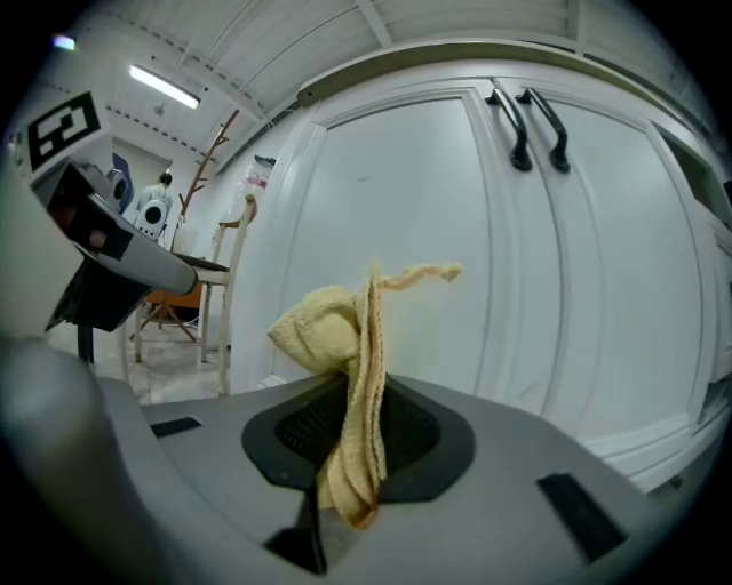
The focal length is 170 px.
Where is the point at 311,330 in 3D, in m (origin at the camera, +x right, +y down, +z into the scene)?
(-0.037, 0.027, 0.108)

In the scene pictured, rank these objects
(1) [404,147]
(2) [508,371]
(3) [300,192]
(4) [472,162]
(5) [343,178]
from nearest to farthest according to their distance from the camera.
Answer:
(2) [508,371], (4) [472,162], (1) [404,147], (5) [343,178], (3) [300,192]

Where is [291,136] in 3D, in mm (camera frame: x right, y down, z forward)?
(-140, -280, 238)

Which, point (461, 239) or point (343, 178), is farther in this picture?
point (343, 178)

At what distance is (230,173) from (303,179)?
3.446 meters

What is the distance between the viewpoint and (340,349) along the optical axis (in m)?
0.100

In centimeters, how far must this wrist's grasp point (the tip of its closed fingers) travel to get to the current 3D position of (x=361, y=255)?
8.9

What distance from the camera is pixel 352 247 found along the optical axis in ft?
0.482

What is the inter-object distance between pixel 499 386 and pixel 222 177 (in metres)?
4.261

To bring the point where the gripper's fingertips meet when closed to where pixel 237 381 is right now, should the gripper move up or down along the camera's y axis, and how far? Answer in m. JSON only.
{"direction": "down", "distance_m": 0.077}

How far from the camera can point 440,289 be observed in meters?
0.110

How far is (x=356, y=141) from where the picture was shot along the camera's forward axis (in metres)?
0.170

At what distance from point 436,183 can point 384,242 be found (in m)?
0.067

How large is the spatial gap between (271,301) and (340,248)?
0.331 feet

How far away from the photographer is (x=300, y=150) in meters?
0.213

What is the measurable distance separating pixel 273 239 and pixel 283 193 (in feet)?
0.232

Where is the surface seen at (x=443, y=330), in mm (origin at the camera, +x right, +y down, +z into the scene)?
(50, 27, 107)

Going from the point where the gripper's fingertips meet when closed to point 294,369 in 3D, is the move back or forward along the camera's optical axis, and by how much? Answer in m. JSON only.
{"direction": "forward", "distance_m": 0.048}

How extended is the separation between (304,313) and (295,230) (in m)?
0.117

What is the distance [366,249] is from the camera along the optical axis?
0.463 feet

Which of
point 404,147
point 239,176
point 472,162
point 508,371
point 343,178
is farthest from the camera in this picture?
point 239,176

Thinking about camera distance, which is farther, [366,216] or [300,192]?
[300,192]

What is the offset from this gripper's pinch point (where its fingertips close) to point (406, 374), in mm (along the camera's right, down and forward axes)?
(34, 6, 5)

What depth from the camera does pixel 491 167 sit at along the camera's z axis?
104 millimetres

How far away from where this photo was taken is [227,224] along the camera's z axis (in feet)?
2.155

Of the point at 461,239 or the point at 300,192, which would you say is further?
the point at 300,192

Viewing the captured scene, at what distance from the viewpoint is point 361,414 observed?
8.9cm
